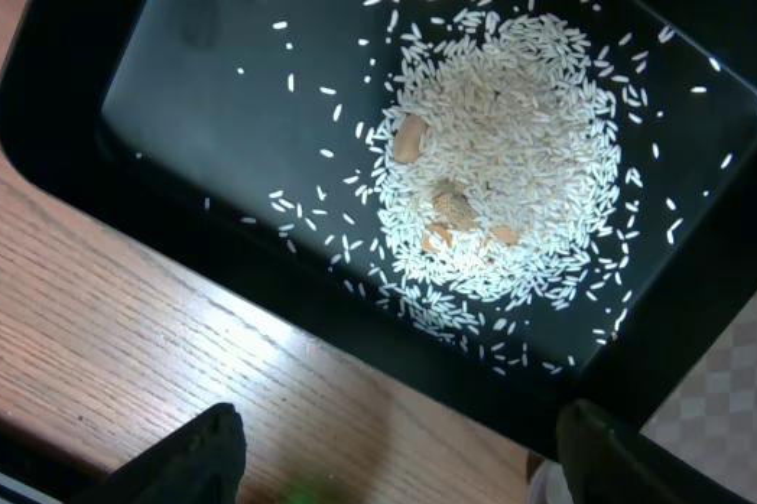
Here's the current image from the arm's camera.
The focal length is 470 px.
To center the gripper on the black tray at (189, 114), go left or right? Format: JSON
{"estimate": "left"}

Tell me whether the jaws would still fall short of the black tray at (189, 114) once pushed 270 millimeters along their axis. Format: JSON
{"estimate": false}

